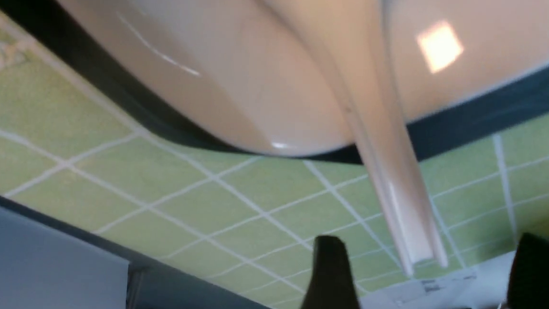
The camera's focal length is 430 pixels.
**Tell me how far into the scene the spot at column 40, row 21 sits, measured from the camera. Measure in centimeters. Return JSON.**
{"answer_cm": 11.6}

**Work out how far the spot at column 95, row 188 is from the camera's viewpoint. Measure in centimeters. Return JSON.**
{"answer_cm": 19.0}

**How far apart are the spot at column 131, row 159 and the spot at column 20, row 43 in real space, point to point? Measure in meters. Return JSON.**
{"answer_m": 0.063}

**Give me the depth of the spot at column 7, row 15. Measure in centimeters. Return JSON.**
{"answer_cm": 11.5}

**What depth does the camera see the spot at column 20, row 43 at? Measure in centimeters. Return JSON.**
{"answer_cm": 12.7}

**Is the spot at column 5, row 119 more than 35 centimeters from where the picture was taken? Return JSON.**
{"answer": false}

